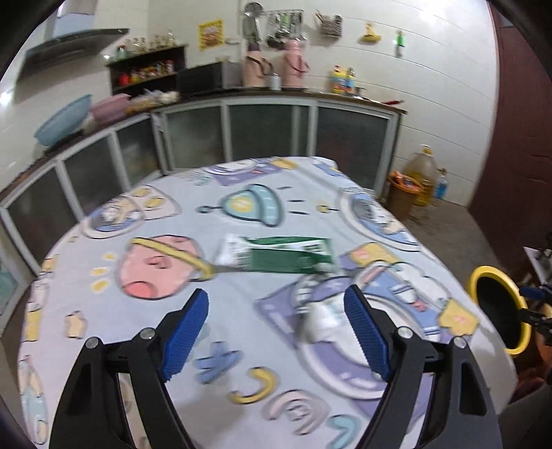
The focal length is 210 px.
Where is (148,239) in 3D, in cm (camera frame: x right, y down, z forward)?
(-24.2, 0.9, 35.0)

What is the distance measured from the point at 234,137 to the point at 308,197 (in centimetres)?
107.5

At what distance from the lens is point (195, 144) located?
1.431 m

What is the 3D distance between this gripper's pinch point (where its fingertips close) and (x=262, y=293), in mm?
155

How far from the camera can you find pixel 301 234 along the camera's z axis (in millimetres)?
373

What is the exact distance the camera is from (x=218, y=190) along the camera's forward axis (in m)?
0.482

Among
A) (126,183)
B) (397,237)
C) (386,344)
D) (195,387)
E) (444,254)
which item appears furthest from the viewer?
(126,183)

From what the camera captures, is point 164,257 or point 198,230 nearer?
point 164,257

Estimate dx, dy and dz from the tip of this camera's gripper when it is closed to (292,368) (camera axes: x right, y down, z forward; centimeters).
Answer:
(1.8, 11.1, 6.9)

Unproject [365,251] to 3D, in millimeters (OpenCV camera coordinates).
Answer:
(152, 29, 337)

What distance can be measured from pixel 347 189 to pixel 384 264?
0.794 feet

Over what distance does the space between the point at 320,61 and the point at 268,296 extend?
1.775 meters

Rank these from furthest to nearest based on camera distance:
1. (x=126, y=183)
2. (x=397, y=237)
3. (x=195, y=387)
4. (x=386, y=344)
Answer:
1. (x=126, y=183)
2. (x=397, y=237)
3. (x=195, y=387)
4. (x=386, y=344)

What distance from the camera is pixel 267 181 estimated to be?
52.1 centimetres

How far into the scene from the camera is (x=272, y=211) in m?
0.423

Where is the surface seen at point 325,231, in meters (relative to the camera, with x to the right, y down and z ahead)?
(0.091, -0.007, 0.380)

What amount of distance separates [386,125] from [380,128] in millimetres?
44

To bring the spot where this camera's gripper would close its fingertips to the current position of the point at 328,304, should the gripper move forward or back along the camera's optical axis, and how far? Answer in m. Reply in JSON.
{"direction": "forward", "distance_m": 0.102}

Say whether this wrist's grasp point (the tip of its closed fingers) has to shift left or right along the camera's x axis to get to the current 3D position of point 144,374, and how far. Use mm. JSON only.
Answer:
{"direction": "left", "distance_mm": 44}

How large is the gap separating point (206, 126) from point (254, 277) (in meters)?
1.393

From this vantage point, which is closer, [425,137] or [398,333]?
[398,333]

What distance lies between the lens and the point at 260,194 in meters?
0.473

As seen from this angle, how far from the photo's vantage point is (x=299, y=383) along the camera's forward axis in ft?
0.604

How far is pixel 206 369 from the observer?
19.1 centimetres

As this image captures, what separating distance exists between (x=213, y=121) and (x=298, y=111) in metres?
0.598

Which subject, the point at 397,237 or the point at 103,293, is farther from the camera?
the point at 397,237

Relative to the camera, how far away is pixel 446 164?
4.567ft
